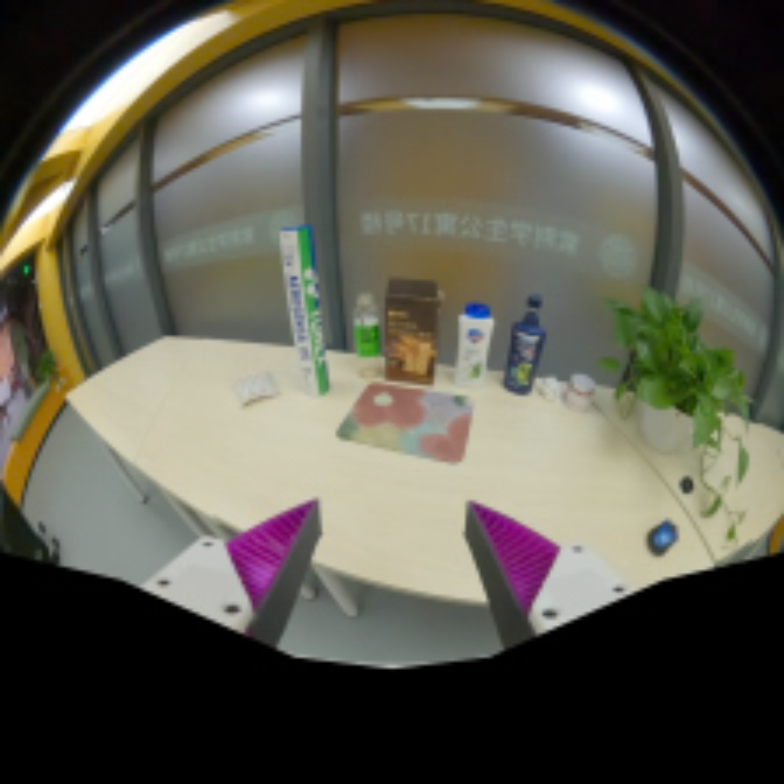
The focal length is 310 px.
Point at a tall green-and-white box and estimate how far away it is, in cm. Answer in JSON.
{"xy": [302, 306], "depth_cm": 58.5}
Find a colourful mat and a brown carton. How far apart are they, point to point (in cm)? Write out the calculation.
Colourful mat: pixel (404, 425), depth ≈ 62.5 cm
Brown carton: pixel (411, 330), depth ≈ 67.1 cm
Gap in the image plane ≈ 20.4 cm
Depth gap = 67.1 - 62.5 = 4.6 cm
Straight-line distance = √(gap in the image plane² + depth gap²) = √(20.4² + 4.6²) = 20.9 cm
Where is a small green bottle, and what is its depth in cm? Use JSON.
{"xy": [365, 334], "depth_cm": 70.6}
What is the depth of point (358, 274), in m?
0.86
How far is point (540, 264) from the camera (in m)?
0.69
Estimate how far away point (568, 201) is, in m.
0.57
